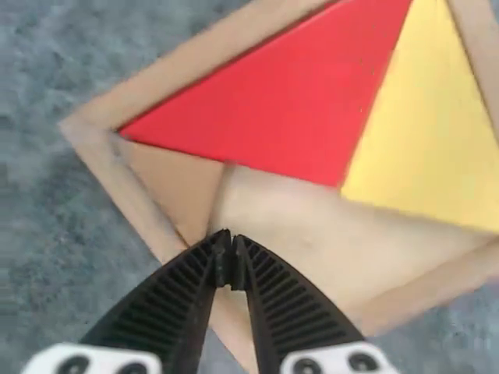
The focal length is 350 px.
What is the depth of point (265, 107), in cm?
11.2
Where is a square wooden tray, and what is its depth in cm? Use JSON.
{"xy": [133, 188], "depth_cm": 11.8}
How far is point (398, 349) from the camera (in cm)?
14.5
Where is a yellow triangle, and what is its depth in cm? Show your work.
Position in the image: (421, 149)
Edges: (419, 214), (461, 44)
Apparent span = √((461 − 419)² + (214 − 44)²) = 175 px
Real span ≈ 5.8 cm
Distance from the camera = focal length × real span / apparent span = 350 × 5.8 / 175 = 11.6 cm
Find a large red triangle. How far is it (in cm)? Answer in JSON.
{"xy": [288, 102], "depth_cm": 11.3}
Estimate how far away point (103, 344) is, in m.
0.077
